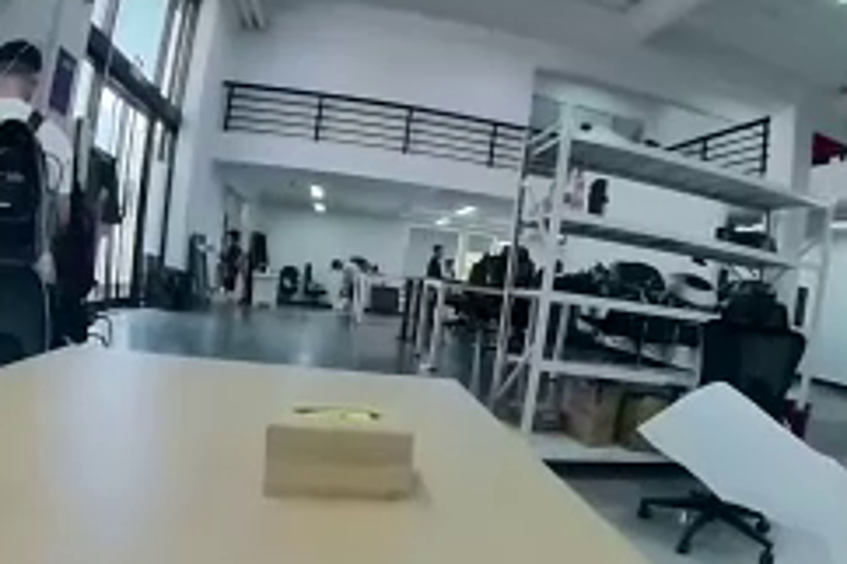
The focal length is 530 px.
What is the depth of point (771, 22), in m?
2.519
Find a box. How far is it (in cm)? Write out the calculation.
Pixel: (341, 460)
Endpoints: (268, 448), (415, 454)
Span in the image = sqrt((415 - 268)**2 + (454 - 448)**2) = 147 px
Real span ~ 15.6 cm
Depth = focal length * real span / span in the image = 530 * 15.6 / 147 = 56.2 cm
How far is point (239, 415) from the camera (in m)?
0.810
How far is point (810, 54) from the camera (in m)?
2.726
